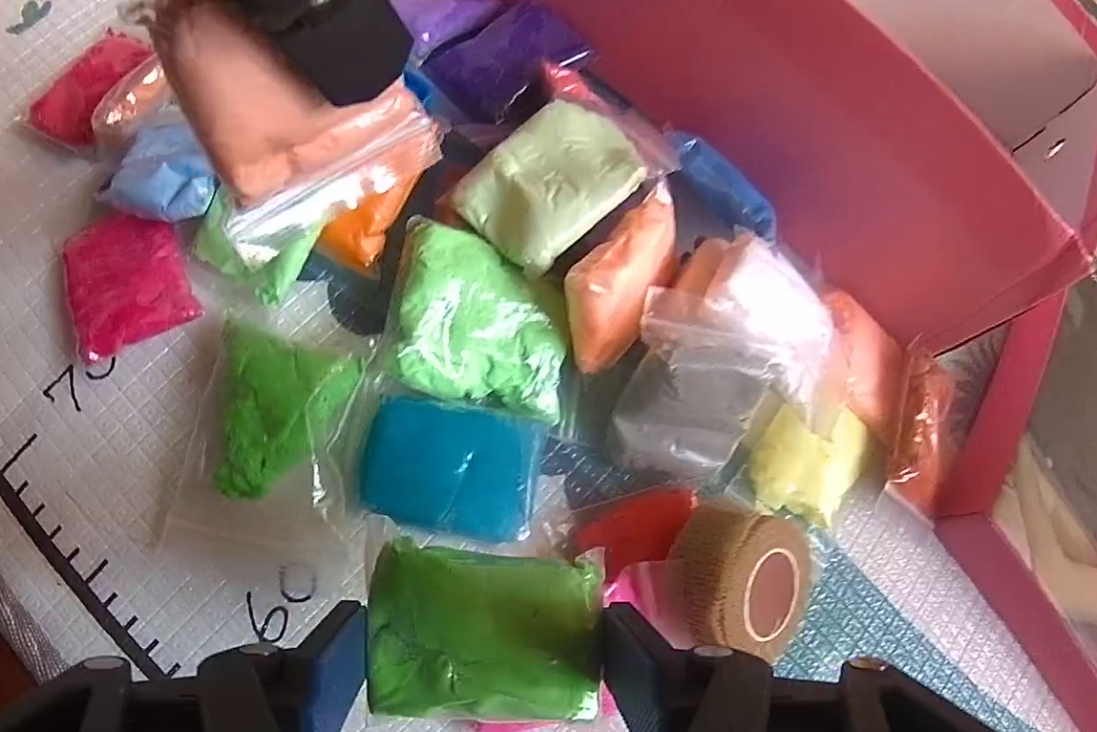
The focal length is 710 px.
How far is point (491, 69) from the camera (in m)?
0.242
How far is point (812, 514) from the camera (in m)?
0.233
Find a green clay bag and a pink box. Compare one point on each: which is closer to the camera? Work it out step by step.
Green clay bag: pixel (486, 637), depth ~ 13.5 cm
Pink box: pixel (729, 42), depth ~ 20.3 cm
Depths: 13.5 < 20.3
Closer to the camera: green clay bag
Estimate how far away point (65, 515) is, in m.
0.206
